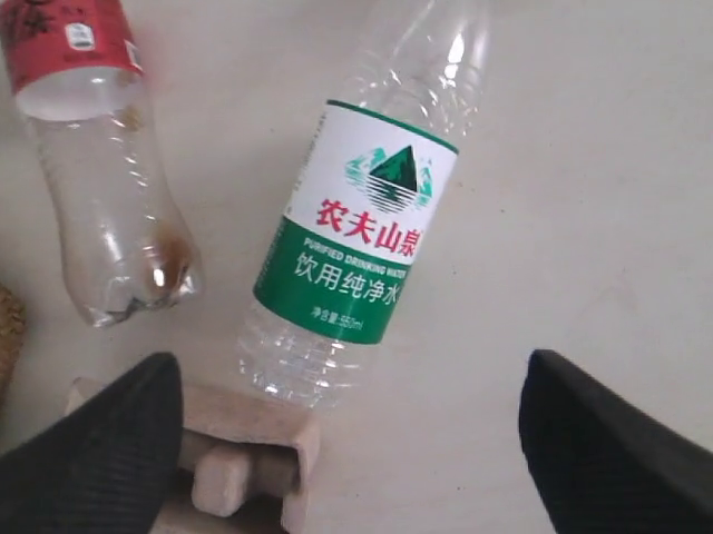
I want to know how far the point at (79,209) is from the point at (189,375). In centimetres, please. Answer: approximately 10.6 centimeters
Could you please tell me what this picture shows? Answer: It shows two clear plastic bottles lying on a pale surface, with a pinkish-brown object near the dark gripper fingers.
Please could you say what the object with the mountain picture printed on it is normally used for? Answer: Holding drinking water.
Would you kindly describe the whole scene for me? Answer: A clear bottle with a green and white label lies on a pale surface, and another clear bottle with a red label lies to its left. A pinkish-brown object with recesses sits at the bottom left, and part of a brown, rough-looking item shows at the left edge. Two dark gripper fingers reach in from the lower corners.
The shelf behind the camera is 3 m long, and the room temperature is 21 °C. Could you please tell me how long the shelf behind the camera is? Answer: The shelf behind the camera is 3 m long.
Quick one: the red-label bottle at (105,179) or the green-label bottle at (363,224), which is farther out from the camera? Answer: the red-label bottle
